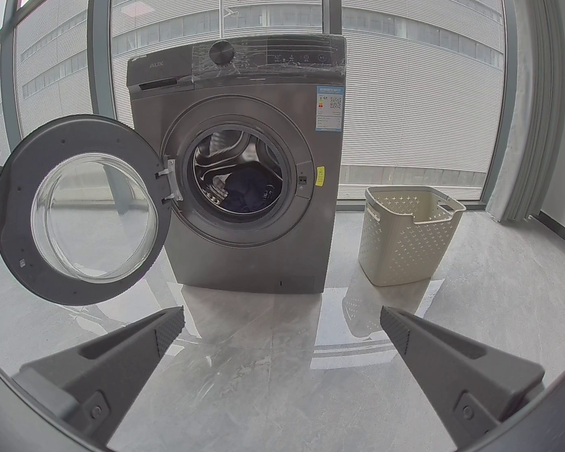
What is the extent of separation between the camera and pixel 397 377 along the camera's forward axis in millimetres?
512

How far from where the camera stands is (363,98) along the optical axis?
1.06 meters

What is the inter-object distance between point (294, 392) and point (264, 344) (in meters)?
0.18

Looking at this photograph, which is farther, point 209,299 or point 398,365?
point 209,299

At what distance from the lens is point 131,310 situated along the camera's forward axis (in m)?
0.69

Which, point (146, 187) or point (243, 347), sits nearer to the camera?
point (146, 187)

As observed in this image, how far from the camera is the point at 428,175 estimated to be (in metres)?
1.34

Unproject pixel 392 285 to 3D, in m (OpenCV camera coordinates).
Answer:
(0.455, 0.252, 0.813)

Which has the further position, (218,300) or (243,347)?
(218,300)

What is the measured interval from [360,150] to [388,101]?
1.156ft

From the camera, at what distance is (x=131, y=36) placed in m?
0.84

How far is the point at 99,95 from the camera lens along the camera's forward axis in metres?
0.92

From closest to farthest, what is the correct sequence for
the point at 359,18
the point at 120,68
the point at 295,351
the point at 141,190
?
the point at 141,190, the point at 295,351, the point at 359,18, the point at 120,68

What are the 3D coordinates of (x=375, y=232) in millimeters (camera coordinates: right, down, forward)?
(346, 29, 753)

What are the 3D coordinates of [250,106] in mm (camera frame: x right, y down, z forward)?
(-79, -290, 462)

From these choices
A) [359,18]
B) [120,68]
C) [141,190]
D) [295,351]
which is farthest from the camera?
[120,68]

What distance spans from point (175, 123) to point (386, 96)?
117.9cm

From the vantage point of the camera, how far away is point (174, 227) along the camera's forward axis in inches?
26.08

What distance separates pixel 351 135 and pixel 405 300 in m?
0.95

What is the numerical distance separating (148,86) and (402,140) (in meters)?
1.39

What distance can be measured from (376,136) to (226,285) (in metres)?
1.19

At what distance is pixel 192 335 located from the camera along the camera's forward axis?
64.1cm

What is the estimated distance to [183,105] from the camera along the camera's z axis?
456 mm
